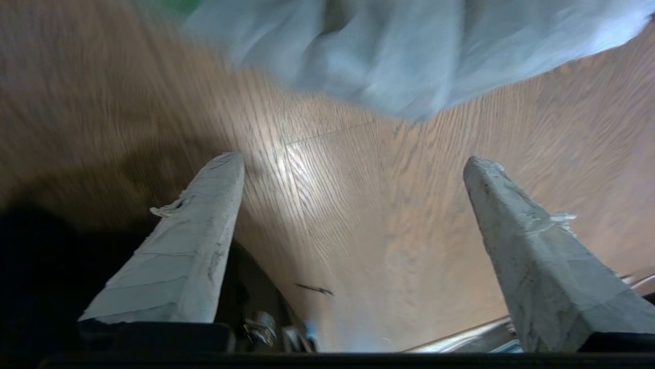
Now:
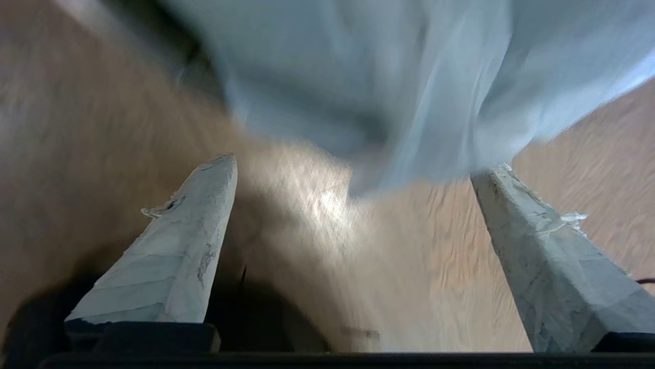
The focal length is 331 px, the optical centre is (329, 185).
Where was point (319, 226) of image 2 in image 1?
[283, 179]
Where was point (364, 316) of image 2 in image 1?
[320, 273]
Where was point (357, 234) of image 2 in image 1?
[320, 191]
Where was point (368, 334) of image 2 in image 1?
[322, 291]
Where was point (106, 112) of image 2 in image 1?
[51, 23]
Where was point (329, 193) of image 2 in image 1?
[296, 147]
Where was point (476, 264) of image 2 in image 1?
[430, 231]
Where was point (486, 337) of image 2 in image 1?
[432, 300]
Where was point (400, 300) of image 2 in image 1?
[356, 260]
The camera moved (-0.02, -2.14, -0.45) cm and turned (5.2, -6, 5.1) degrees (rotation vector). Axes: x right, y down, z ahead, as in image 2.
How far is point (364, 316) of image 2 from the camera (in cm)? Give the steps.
Match in image 1: (320, 273)
Lens distortion: small
With the camera's turn undone = (320, 273) rotated by (-5.2, 6, -5.1) degrees = (364, 305)
Shift in y = 305 - 316 = -11 px
Pixels from centre = 305 - 185 = 120 px
Depth = (focal length × move down - pixels from centre × move ahead) / shift = (331 × (-2.14) - 120 × (-0.45)) / (-11) = (-708.34 - (-54)) / (-11) = -654.34 / (-11) = 59.5 cm
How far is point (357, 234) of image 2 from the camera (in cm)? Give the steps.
Match in image 1: (320, 191)
Lens distortion: small
With the camera's turn undone = (320, 191) rotated by (-5.2, 6, -5.1) degrees = (357, 220)
Shift in y = 220 - 234 = -14 px
Pixels from centre = 220 - 185 = 35 px
Depth = (focal length × move down - pixels from centre × move ahead) / shift = (331 × (-2.14) - 35 × (-0.45)) / (-14) = (-708.34 - (-15.75)) / (-14) = -692.59 / (-14) = 49.5 cm
